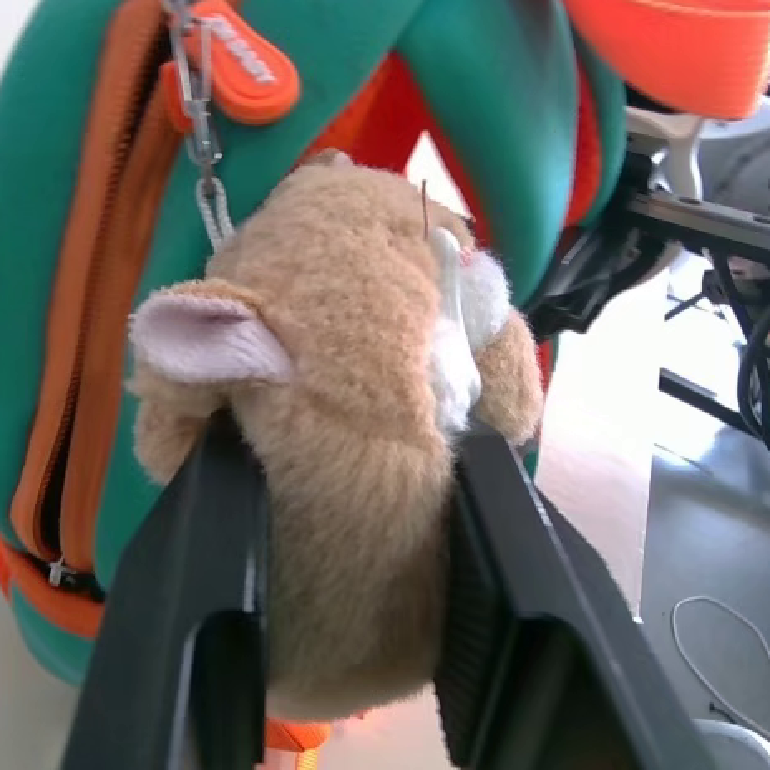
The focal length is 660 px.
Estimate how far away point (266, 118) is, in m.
0.10
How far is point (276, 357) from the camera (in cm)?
7.3
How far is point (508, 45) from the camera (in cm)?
11.0
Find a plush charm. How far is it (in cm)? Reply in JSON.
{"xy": [342, 472], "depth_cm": 6.9}
